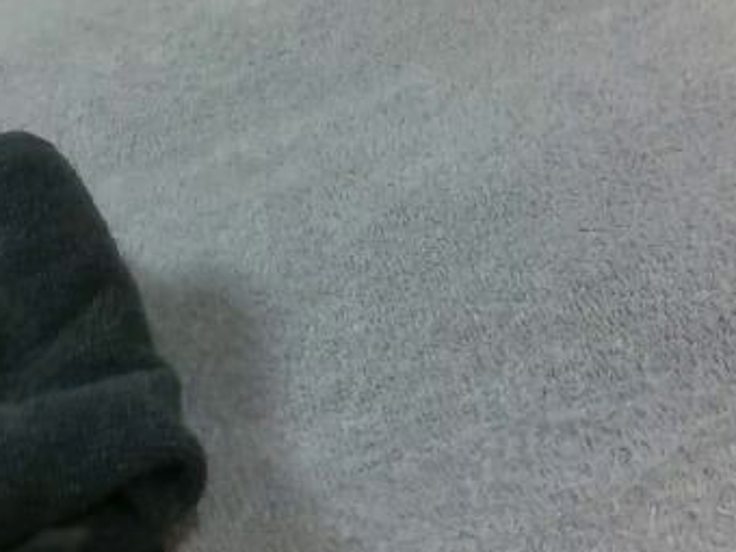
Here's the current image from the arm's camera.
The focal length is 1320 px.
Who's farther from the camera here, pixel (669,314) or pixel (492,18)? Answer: pixel (492,18)
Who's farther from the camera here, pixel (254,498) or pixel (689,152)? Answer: pixel (689,152)
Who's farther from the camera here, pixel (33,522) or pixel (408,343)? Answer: pixel (408,343)
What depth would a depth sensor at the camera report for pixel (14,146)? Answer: About 14.6 inches.
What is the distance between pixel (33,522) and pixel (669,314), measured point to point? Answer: I'd say 7.1 inches.
